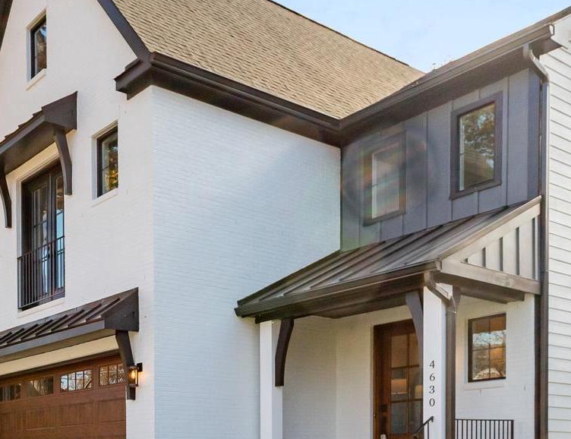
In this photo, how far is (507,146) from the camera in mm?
11453

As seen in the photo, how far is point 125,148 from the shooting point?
39.7ft

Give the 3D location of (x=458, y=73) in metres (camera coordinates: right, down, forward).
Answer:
(2.43, -2.03, 11.82)

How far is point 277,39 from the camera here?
1540 cm

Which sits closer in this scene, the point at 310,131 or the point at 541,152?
the point at 541,152

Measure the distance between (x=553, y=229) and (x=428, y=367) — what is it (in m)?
2.83

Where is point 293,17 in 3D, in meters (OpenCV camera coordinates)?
(0.16, -4.11, 17.33)

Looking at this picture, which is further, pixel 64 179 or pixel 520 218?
pixel 64 179

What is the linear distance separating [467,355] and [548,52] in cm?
424

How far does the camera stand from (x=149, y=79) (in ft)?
38.3

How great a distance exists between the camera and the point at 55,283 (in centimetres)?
1390

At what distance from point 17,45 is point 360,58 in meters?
6.78

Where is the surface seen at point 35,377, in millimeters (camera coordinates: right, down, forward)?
(-4513, 2857, 14429)

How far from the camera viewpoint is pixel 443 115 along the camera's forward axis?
40.9ft

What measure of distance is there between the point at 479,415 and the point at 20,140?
28.2 ft

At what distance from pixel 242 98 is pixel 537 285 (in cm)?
509

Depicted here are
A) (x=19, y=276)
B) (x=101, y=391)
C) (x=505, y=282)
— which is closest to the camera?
(x=505, y=282)

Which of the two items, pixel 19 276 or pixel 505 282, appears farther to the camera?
pixel 19 276

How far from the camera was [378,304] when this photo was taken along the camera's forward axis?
36.5 ft

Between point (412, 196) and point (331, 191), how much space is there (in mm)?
1636

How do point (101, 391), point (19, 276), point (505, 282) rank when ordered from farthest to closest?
point (19, 276) > point (101, 391) > point (505, 282)

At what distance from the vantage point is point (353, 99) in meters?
14.9

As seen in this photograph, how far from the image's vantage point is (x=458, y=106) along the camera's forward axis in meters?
12.2
